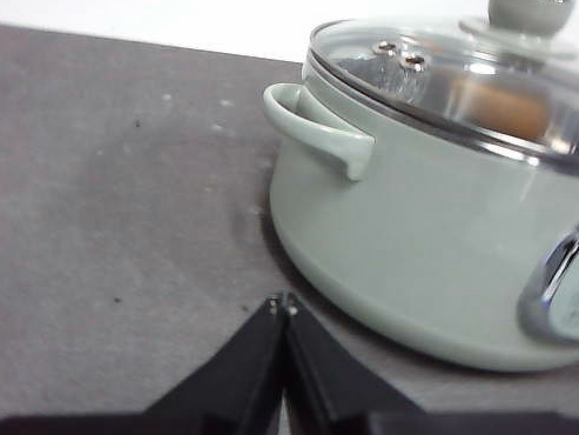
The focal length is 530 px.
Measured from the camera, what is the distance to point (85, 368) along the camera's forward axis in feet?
0.849

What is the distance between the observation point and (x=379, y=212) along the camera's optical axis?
0.263 m

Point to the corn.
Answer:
(503, 107)

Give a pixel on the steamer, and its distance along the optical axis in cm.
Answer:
(450, 238), 24.5 cm

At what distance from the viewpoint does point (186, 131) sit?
50.8cm

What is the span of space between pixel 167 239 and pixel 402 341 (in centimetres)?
16.6

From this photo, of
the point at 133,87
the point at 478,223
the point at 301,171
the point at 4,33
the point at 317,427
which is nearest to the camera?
the point at 317,427

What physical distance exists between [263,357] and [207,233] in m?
0.279

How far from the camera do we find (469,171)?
23.3 centimetres

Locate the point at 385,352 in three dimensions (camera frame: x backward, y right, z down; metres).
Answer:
(-0.306, 0.055, 0.076)

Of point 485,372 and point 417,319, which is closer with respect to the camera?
point 417,319

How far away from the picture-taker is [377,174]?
0.259 m

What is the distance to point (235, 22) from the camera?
2.494ft

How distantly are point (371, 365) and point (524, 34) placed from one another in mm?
199

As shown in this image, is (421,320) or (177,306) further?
(177,306)

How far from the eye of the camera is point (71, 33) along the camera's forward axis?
27.50 inches

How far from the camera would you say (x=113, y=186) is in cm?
40.1

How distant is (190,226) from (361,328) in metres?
0.139

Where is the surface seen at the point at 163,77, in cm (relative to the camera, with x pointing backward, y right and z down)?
(-62.2, -14.8, -16.5)
